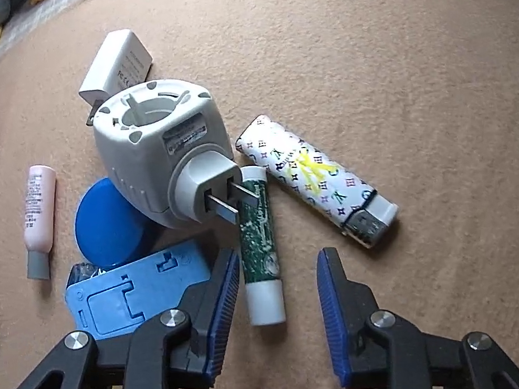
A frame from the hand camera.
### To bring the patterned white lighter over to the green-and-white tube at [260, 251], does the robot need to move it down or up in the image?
Down.

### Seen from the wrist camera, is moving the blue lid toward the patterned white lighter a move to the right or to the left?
Right.

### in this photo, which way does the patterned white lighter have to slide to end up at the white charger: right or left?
Left.

